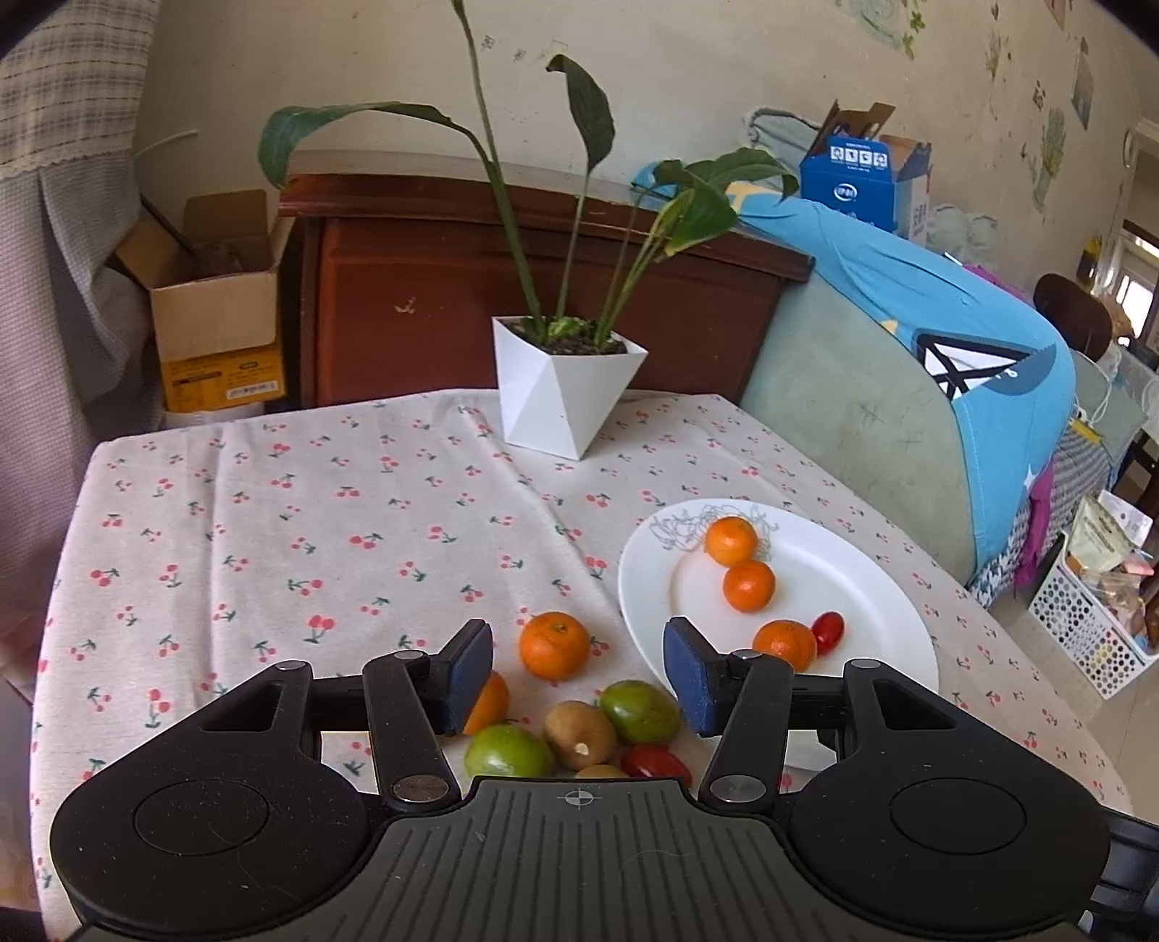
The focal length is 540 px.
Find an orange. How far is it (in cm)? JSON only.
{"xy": [553, 642], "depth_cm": 22.3}
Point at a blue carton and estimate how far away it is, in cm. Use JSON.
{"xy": [871, 178], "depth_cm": 50.3}
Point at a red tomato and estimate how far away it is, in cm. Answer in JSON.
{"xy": [642, 760], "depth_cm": 19.2}
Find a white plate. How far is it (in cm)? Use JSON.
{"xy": [670, 577], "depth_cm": 29.5}
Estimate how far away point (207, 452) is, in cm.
29.3
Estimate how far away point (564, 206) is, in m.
0.34
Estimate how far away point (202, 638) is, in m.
0.19
